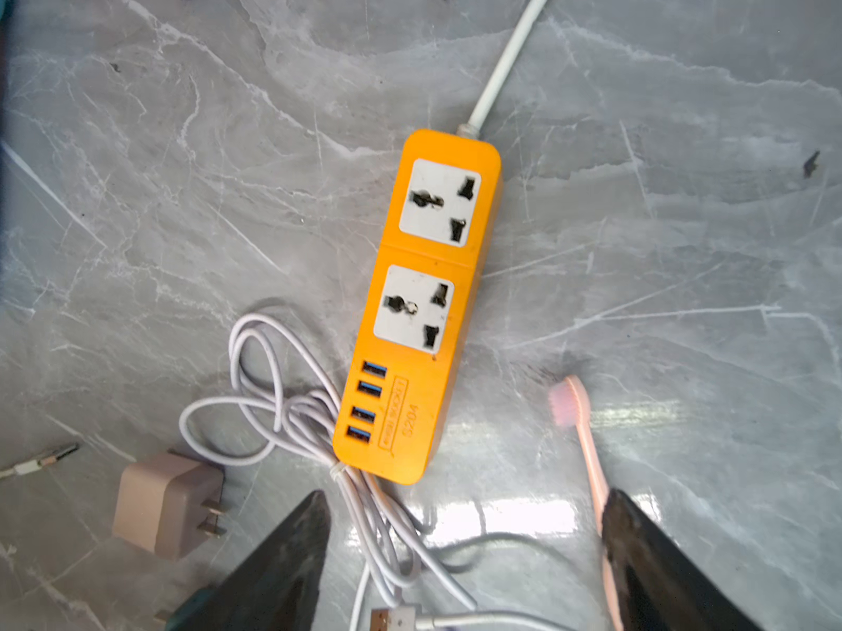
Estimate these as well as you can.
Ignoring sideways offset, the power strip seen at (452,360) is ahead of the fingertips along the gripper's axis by 0.078 m.
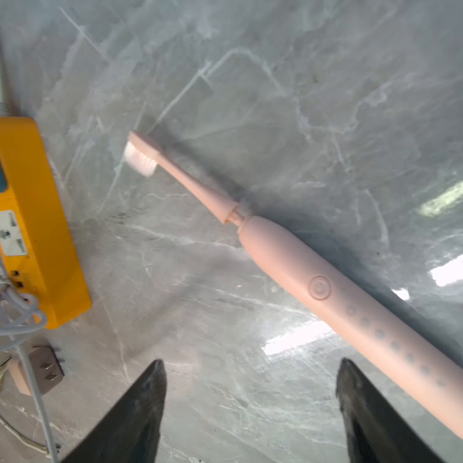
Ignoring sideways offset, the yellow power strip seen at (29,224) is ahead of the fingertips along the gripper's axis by 0.112 m.
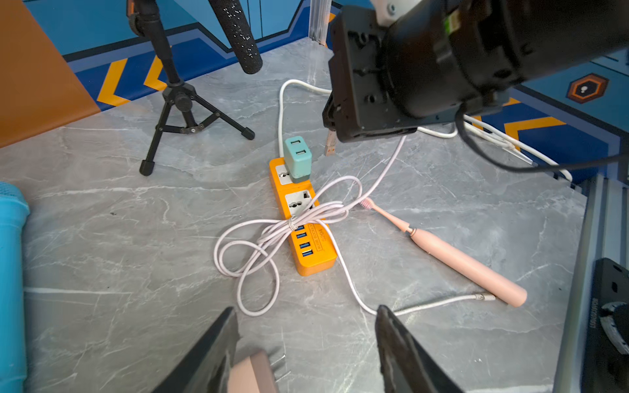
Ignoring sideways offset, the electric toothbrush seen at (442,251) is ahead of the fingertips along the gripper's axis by 0.161 m.
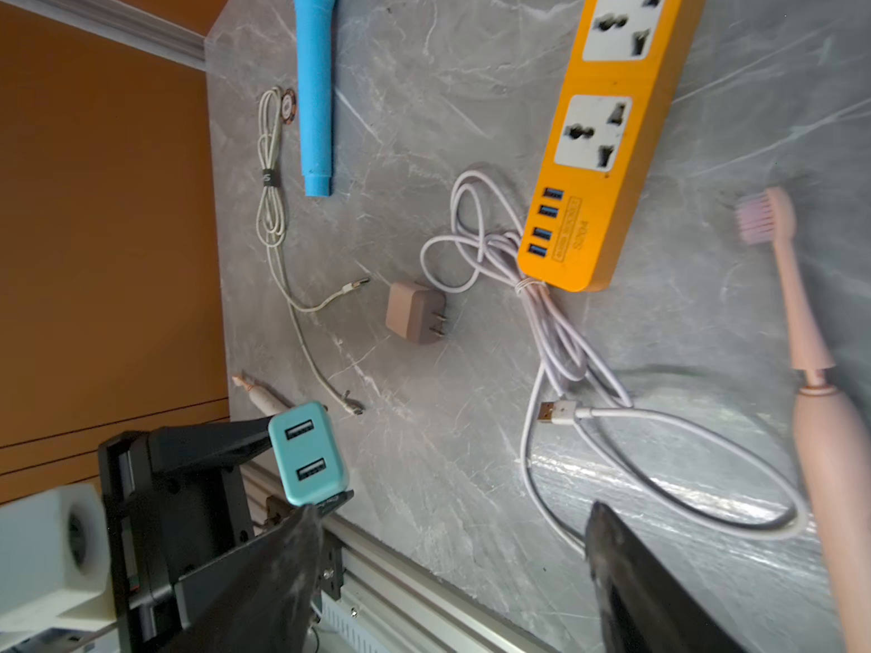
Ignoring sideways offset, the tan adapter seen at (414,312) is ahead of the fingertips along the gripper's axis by 0.210 m.
